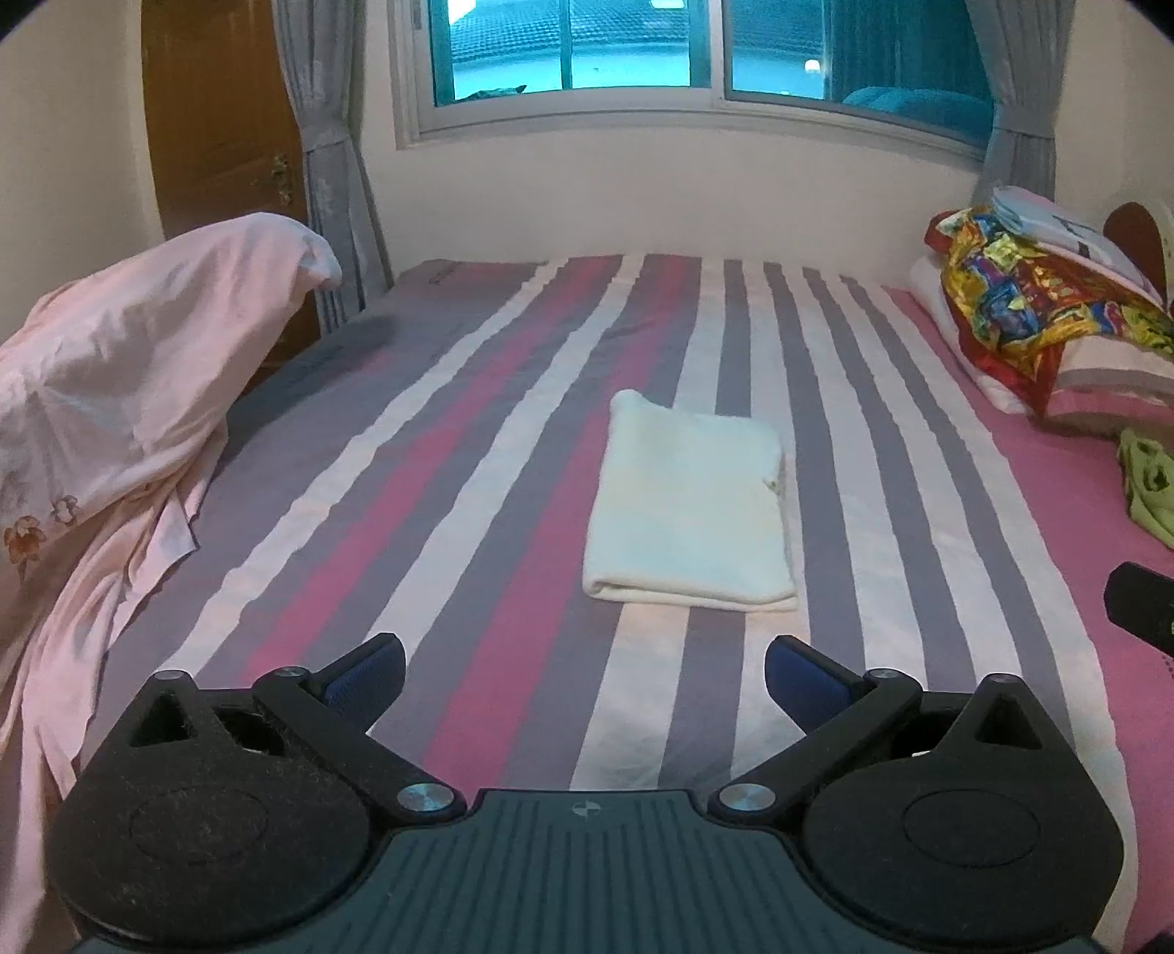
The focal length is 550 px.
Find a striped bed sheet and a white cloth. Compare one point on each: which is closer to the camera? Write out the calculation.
Striped bed sheet: at (469, 470), depth ≈ 61.3 cm
White cloth: at (690, 505), depth ≈ 49.8 cm
Depths: 49.8 < 61.3
Closer to the camera: white cloth
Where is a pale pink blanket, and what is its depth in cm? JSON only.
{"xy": [124, 382], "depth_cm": 48.1}
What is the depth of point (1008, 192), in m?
0.736
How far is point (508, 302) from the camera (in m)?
1.095
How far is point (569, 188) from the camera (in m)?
1.265
